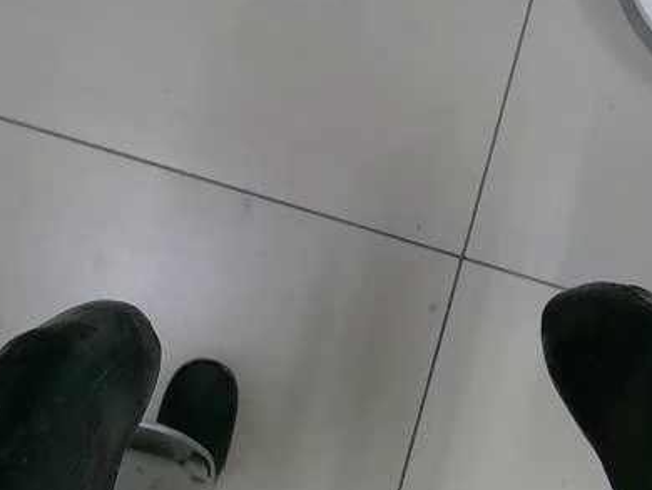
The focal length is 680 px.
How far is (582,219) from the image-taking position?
703mm

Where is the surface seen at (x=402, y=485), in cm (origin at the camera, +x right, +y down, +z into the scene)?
(7.1, 22.7, 63.6)

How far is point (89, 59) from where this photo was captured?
63.9 cm

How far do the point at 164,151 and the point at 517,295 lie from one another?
374 mm

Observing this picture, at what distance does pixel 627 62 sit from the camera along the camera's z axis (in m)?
0.734

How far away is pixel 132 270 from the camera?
615 millimetres

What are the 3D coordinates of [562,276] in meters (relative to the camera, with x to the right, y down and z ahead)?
(0.237, 0.032, 0.690)

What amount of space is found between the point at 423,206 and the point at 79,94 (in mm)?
349

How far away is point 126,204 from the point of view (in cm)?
62.4

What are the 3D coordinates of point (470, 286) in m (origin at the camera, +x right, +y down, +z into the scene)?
(0.142, 0.042, 0.678)

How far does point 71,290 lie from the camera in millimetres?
603

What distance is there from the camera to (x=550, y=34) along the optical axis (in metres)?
0.726

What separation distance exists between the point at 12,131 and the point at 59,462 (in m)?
0.626

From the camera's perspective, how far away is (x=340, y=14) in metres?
0.692

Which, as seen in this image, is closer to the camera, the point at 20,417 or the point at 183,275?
the point at 20,417

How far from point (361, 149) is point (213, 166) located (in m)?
0.148

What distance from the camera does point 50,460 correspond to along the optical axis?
2.51 inches

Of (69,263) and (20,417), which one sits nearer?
(20,417)

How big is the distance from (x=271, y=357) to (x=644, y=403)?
22.12 inches

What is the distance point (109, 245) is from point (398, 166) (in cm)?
29.0
